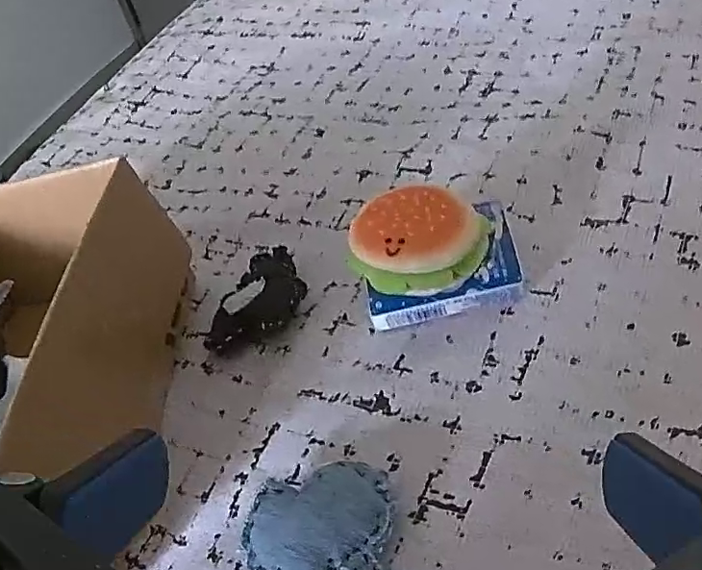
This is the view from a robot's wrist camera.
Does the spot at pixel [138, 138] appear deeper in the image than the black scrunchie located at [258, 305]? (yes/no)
yes
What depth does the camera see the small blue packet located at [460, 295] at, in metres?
approx. 0.325m
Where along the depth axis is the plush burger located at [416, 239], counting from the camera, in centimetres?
approx. 30.3cm
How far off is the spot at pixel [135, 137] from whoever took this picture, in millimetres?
approx. 563mm
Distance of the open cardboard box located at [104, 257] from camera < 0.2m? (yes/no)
no
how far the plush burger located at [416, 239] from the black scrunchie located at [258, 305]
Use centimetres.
approx. 9.9cm
